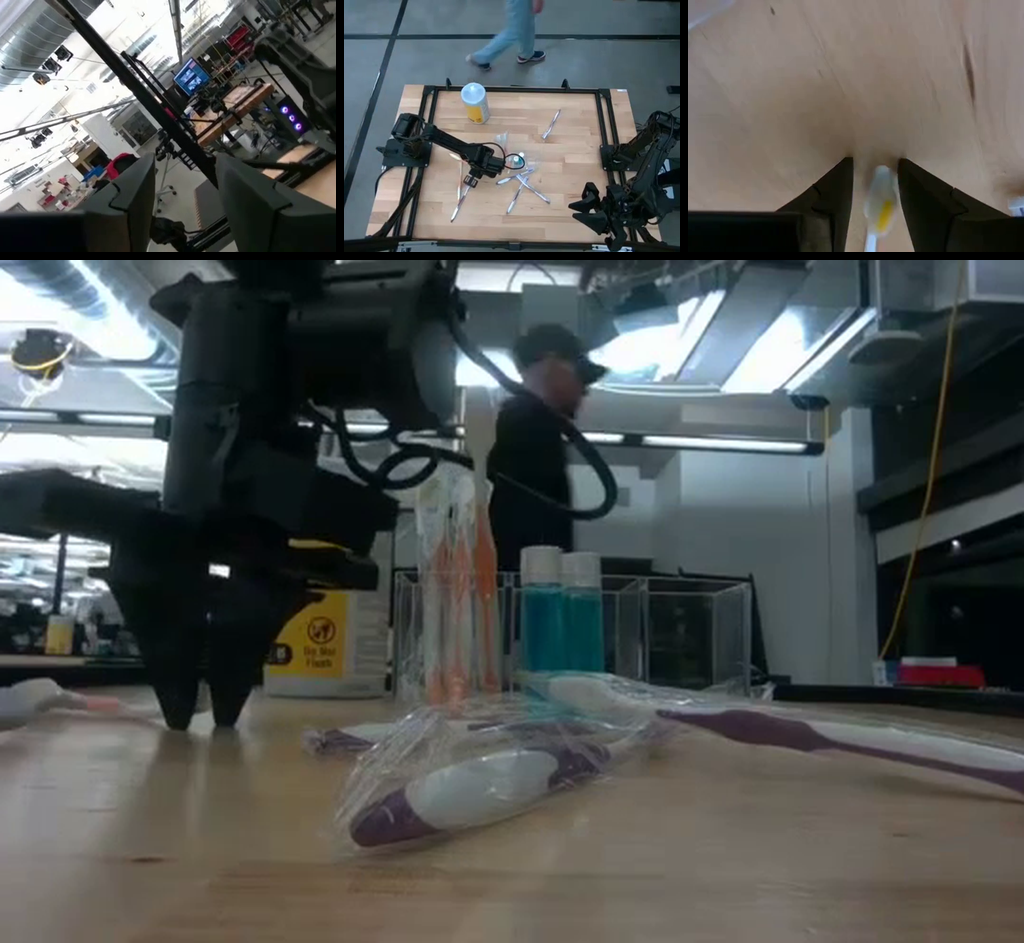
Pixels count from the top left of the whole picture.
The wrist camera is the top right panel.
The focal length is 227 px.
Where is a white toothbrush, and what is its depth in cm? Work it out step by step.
Location: (880, 199)
Edge pixels: (865, 206), (893, 212)
Size in the image = √((893 − 865)² + (212 − 206)²) = 29 px
Actual size ≈ 1.6 cm
Depth = focal length × actual size ÷ size in the image = 227 × 1.6 ÷ 29 = 12.5 cm
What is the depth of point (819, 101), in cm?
9.6
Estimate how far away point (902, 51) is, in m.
0.088
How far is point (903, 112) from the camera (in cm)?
9.8
